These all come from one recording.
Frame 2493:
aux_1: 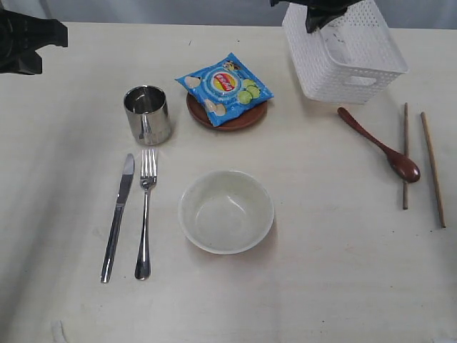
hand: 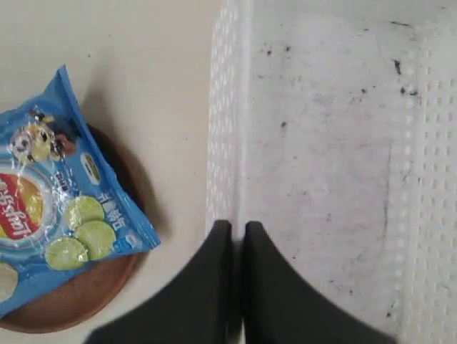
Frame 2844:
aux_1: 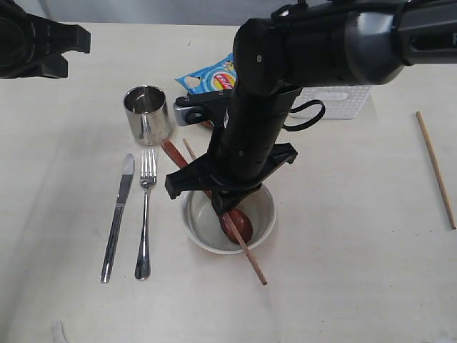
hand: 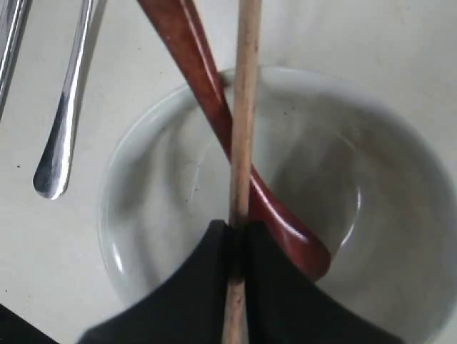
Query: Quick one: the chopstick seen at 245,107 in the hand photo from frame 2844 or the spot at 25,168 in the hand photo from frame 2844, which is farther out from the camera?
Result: The spot at 25,168 in the hand photo from frame 2844
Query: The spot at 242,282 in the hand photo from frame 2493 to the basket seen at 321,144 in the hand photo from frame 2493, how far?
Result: 0.146 m
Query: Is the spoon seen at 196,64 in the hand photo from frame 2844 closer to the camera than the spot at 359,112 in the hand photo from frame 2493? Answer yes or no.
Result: Yes
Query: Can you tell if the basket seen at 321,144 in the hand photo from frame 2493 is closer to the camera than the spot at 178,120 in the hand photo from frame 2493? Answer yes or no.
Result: Yes
